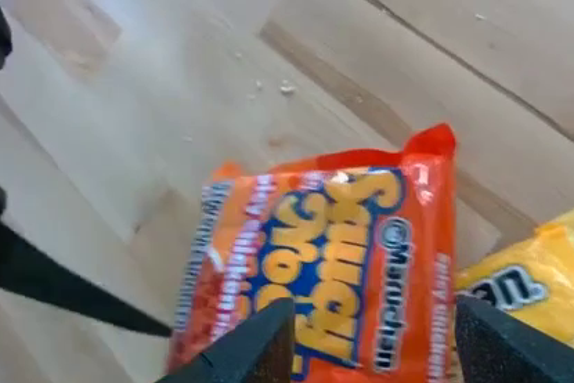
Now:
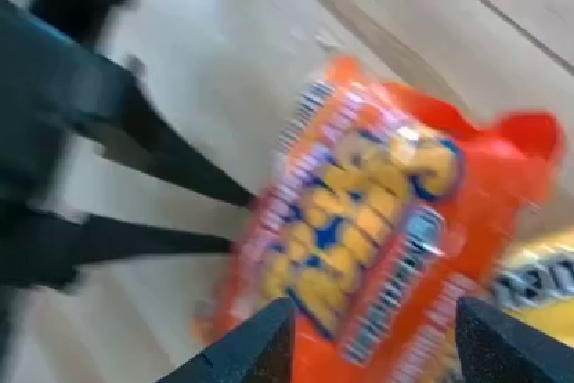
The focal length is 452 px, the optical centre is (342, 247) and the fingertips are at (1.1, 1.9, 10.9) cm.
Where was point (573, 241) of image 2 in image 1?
[514, 253]
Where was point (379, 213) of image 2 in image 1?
[347, 242]
